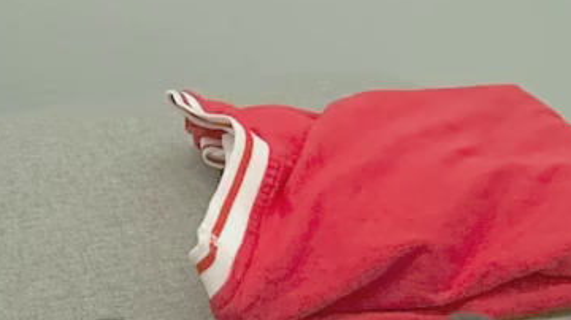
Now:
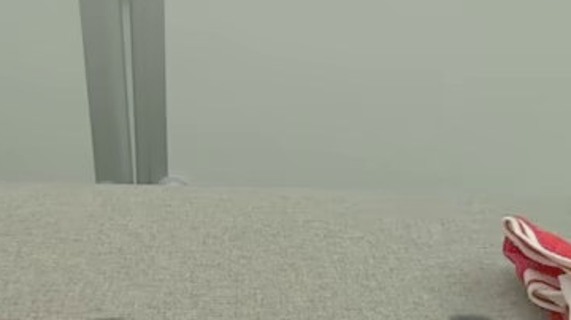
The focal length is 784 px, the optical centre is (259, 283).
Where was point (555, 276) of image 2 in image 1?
[220, 137]
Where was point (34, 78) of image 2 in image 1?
out of view
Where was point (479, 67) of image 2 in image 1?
out of view
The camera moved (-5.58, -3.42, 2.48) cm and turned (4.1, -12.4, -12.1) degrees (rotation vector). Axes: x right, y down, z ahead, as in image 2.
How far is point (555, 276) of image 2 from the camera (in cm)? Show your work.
In image 1: (220, 137)
Lens distortion: small
Corrected for the turn = (220, 137) rotated by (-4.1, 12.4, 12.1) degrees = (415, 205)
Shift in x = 415 - 555 = -140 px
Pixels from centre = 415 - 259 = 156 px
Depth = (focal length × move right - pixels from centre × move ahead) / shift = (784 × (-5.58) - 156 × 2.48) / (-140) = (-4374.72 - 386.88) / (-140) = -4761.6 / (-140) = 34.0 cm
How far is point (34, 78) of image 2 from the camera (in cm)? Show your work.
In image 1: out of view, so can't triangulate
Depth ≈ 73.1 cm
